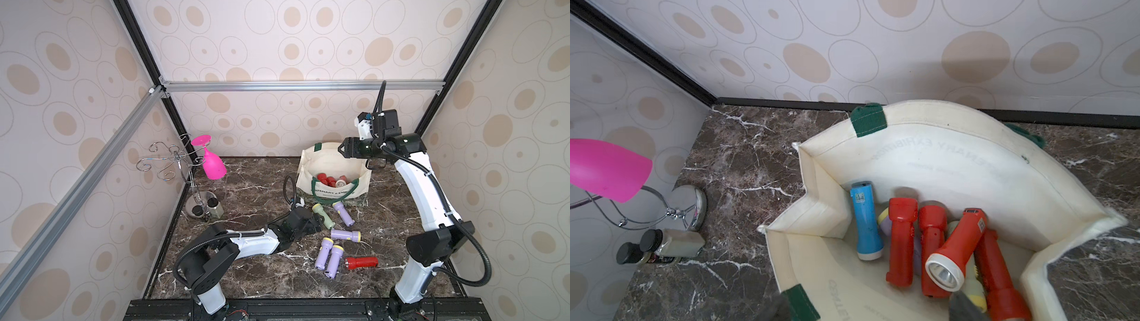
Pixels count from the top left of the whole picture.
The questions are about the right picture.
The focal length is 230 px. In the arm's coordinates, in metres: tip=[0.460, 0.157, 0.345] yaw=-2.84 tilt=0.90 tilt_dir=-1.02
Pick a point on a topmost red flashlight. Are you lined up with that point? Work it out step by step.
Topmost red flashlight: at (956, 252)
Spot straight below the gripper: (924, 288)
Offset right in the image ≈ 0.045 m
Offset up in the image ≈ 0.040 m
Image right, in the arm's axes = (cos(yaw), sin(yaw)) = (cos(-2.84), sin(-2.84)) = (-0.955, -0.297)
Image up, in the arm's axes = (-sin(yaw), cos(yaw)) = (0.297, -0.955)
Move = offset right × image right + offset up × image up = 0.045 × (-0.955, -0.297) + 0.040 × (0.297, -0.955) = (-0.031, -0.052) m
Target = tip + move = (0.460, 0.157) + (-0.031, -0.052) = (0.429, 0.105) m
Distance to move = √((-0.031)² + (-0.052)²) = 0.061 m
Lined up (within 0.02 m)? 0.061 ≥ 0.02, so no
